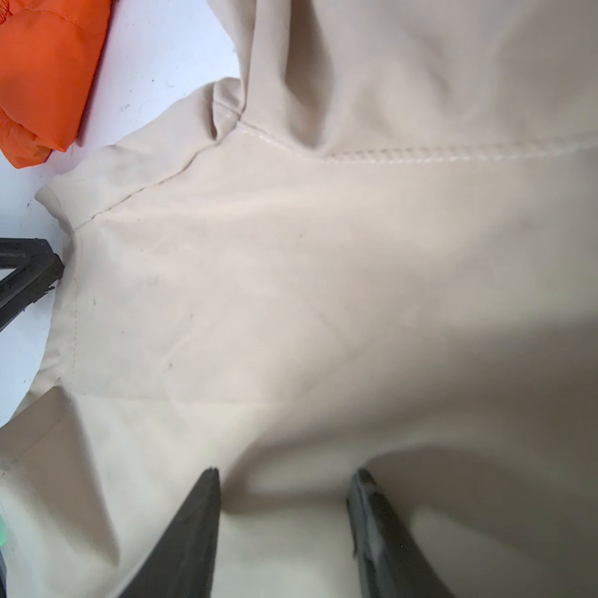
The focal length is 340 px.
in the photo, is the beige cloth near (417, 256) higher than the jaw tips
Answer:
Yes
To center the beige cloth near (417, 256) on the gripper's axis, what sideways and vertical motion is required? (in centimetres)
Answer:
3.5 cm to the right, 5.7 cm up
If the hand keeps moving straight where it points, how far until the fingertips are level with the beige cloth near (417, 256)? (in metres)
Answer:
Around 0.018 m
